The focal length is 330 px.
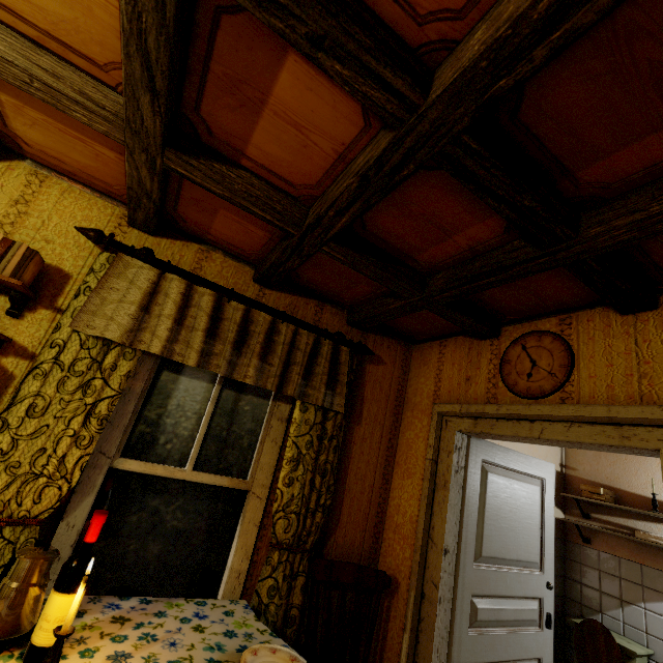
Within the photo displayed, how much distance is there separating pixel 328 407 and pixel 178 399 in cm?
99

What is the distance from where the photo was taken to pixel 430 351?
294 cm

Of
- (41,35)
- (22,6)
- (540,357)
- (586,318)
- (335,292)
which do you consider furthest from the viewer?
(335,292)

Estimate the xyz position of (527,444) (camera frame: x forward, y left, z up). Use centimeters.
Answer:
(379, -224, -130)

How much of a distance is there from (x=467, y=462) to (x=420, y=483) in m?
0.40

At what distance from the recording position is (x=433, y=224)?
164 centimetres

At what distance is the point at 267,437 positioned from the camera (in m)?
2.31

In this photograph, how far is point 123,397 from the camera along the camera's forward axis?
191cm

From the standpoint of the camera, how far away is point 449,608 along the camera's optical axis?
2.09 m

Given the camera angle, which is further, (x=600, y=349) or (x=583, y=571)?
(x=583, y=571)

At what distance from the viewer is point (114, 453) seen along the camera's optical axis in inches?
73.4

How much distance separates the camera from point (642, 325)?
1695 mm

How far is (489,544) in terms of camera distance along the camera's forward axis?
2.32m

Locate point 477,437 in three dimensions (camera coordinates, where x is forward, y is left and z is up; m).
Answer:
(2.46, -1.08, -0.79)

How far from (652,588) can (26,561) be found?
15.8 feet

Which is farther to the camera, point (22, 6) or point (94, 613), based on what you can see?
point (94, 613)

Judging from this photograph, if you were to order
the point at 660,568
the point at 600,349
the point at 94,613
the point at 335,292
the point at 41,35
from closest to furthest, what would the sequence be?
1. the point at 41,35
2. the point at 94,613
3. the point at 600,349
4. the point at 335,292
5. the point at 660,568

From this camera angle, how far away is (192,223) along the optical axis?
214cm

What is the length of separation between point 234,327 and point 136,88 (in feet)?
4.15

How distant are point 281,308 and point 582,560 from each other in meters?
4.25

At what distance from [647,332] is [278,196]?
1.98 meters

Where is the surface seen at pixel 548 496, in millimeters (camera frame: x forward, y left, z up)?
(2766, -1811, -1378)

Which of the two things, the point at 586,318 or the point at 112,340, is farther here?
the point at 586,318
